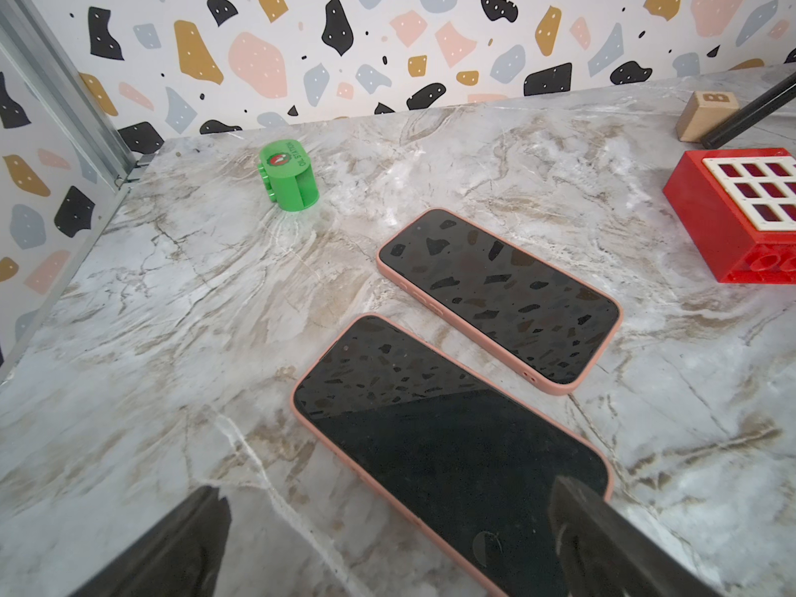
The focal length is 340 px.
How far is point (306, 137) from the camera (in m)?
0.377
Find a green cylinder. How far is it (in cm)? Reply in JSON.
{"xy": [289, 175], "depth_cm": 27.4}
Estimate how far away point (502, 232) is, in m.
0.261
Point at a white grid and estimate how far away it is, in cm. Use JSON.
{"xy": [774, 214], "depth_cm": 20.4}
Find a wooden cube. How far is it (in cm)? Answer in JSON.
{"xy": [706, 116], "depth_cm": 29.6}
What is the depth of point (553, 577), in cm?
12.9
